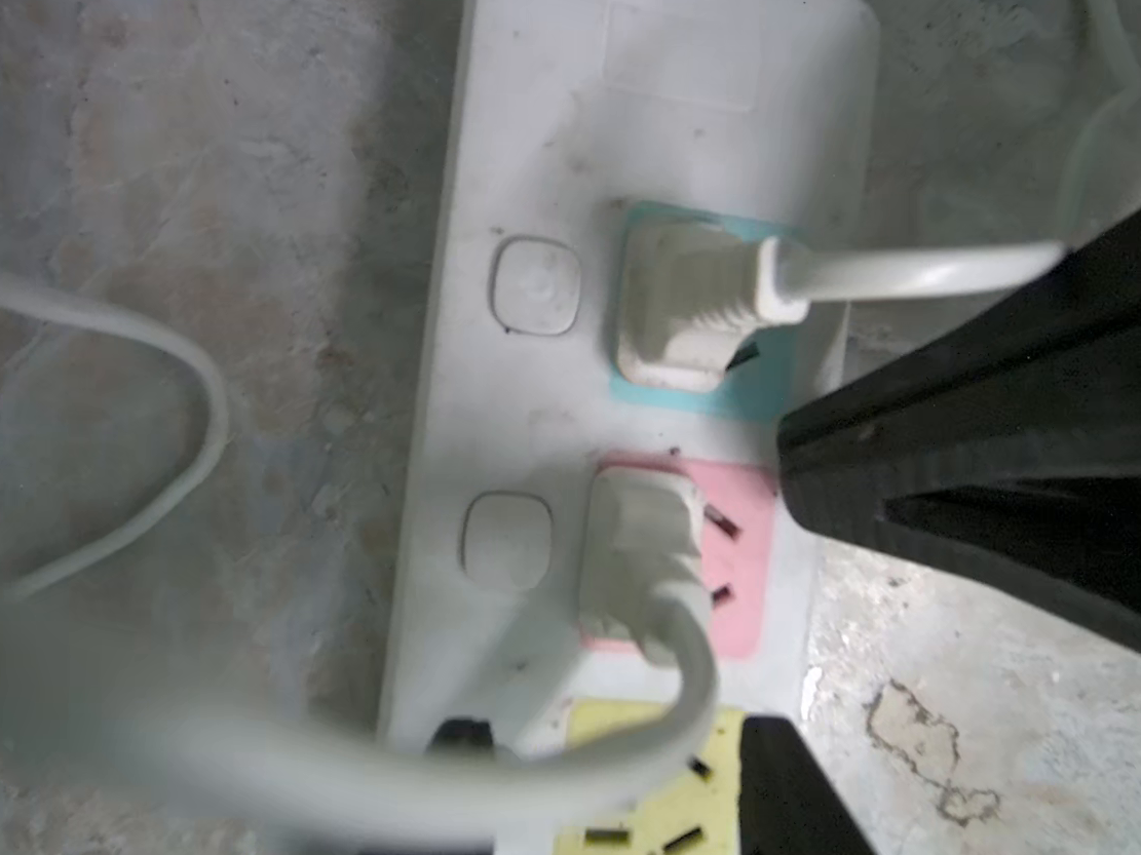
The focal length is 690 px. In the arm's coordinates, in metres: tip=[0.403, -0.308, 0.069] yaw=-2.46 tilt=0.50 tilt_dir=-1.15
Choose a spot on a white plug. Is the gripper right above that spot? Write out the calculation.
White plug: pixel (644, 506)
Where the gripper would land: (594, 650)
Error right in the picture: about 0.008 m
Error up in the picture: about 0.027 m
Picture right, in the arm's axes = (cos(yaw), sin(yaw)) = (cos(-2.46), sin(-2.46)) = (-0.777, -0.630)
Picture up, in the arm's axes = (-sin(yaw), cos(yaw)) = (0.630, -0.777)
Move = error right * picture right + error up * picture up = 0.008 * (-0.777, -0.630) + 0.027 * (0.630, -0.777) = (0.011, -0.026) m
New position = tip + move = (0.403, -0.308) + (0.011, -0.026) = (0.414, -0.334) m
Distance to move = sqrt(0.011^2 + (-0.026)^2) = 0.028 m
Lined up (within 0.02 m)? 0.028 >= 0.02, so no
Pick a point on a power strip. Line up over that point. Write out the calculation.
Power strip: pixel (658, 78)
Where the gripper would land: (594, 650)
Error right in the picture: about 0.012 m
Error up in the picture: about 0.097 m
Picture right, in the arm's axes = (cos(yaw), sin(yaw)) = (cos(-2.46), sin(-2.46)) = (-0.777, -0.630)
Picture up, in the arm's axes = (-sin(yaw), cos(yaw)) = (0.630, -0.777)
Move = error right * picture right + error up * picture up = 0.012 * (-0.777, -0.630) + 0.097 * (0.630, -0.777) = (0.052, -0.083) m
New position = tip + move = (0.403, -0.308) + (0.052, -0.083) = (0.455, -0.391) m
Distance to move = sqrt(0.052^2 + (-0.083)^2) = 0.098 m
Lined up already (within 0.02 m)? 0.098 >= 0.02, so no
